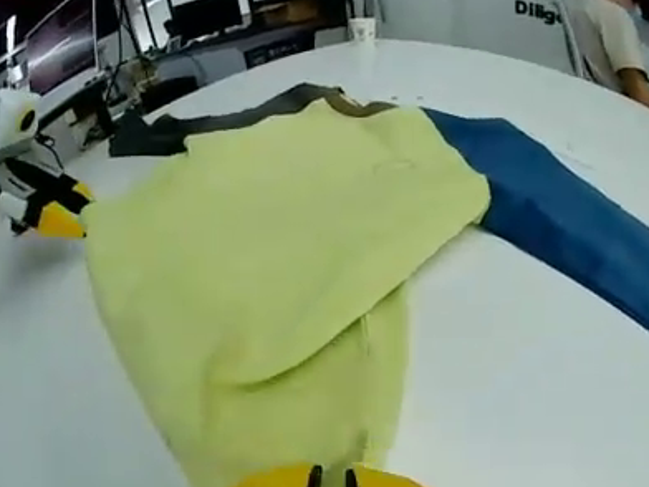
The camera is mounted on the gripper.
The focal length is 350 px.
camera to point 336,204 distance pls
Use a full sentence.
Answer: The camera is separated from point 336,204 by 245 mm.
what is the distance from camera to point 272,38 minus the distance to point 272,424
Use a full sentence.
Answer: Point 272,38 is more remote from the camera than point 272,424 by 1887 mm.
Which of point 227,37 and point 585,287 is at the greater distance from the camera? Use a full sentence.
Answer: Ranking point 227,37 and point 585,287 by depth, the farther comes out as point 227,37.
From the camera's point of view, is point 446,260 or point 370,20 farther away? Use a full sentence.
Answer: In this photo, of point 370,20 and point 446,260, the more distant one is point 370,20.
Measure point 585,287 to point 370,20, straight line. Use a full sentence.
Answer: Point 370,20 lies at a distance from point 585,287 of about 951 mm.
